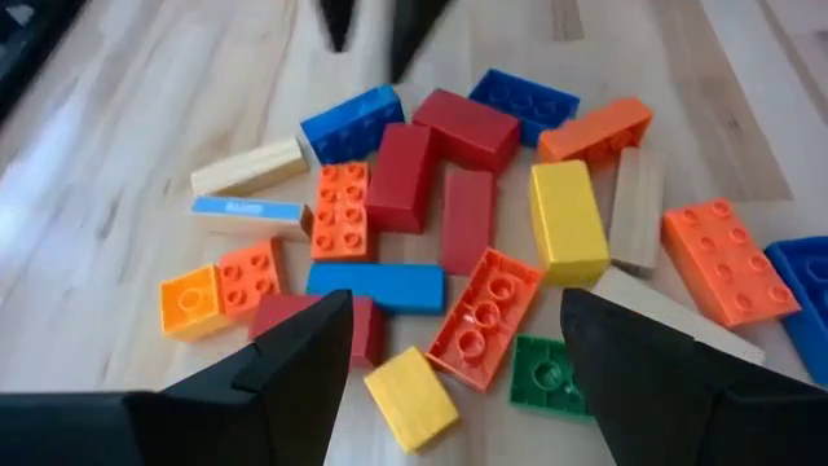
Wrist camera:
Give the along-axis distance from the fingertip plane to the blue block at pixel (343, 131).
Approx. 17.5 cm
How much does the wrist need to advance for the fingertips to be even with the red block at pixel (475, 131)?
Approx. 15.8 cm
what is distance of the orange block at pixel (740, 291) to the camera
Approx. 19.3 cm
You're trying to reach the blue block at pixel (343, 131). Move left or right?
Left
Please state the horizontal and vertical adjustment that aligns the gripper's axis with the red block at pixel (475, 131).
Right 2.3 cm and up 2.9 cm
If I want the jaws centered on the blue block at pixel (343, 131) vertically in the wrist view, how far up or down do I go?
Up 2.7 cm
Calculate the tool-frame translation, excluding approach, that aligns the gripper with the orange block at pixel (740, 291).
Right 14.0 cm and down 3.5 cm
